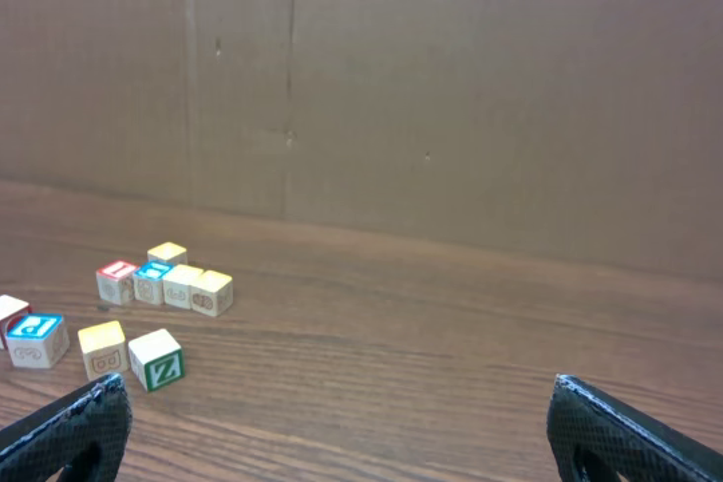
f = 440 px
open gripper how much for the white-and-red printed wooden cube at pixel 115,283? Probably around 3.4 cm.
What distance is the white-and-red printed wooden cube at pixel 115,283 from the camera at? 41.6 cm from the camera.
